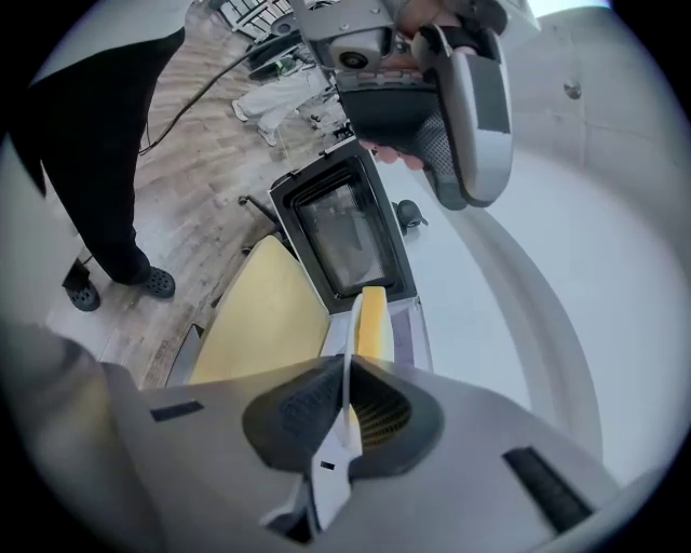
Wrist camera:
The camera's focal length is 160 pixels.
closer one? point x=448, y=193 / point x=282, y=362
Point x=448, y=193.
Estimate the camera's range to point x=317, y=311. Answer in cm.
Approximately 41.9cm.
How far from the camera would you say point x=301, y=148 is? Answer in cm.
Approximately 202.4cm.
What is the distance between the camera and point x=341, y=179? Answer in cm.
Approximately 29.8cm.
